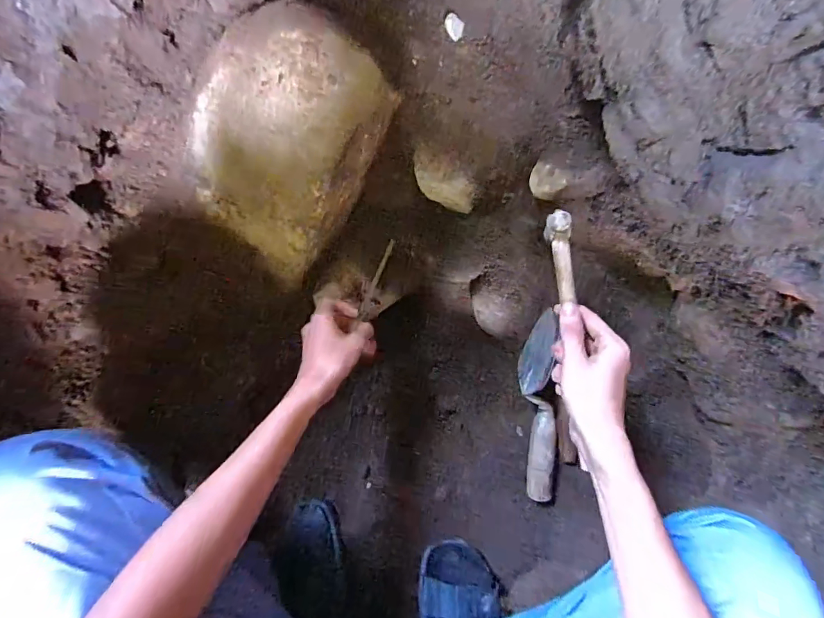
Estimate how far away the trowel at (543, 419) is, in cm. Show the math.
Edge pixels: (541, 314), (540, 504)
True span ≈ 26.6 cm
Apparent span = √((541 − 540)² + (504 − 314)²) = 190 px
Focal length ≈ 440 px
Depth = focal length × true span / apparent span = 440 × 26.6 / 190 = 61.6 cm
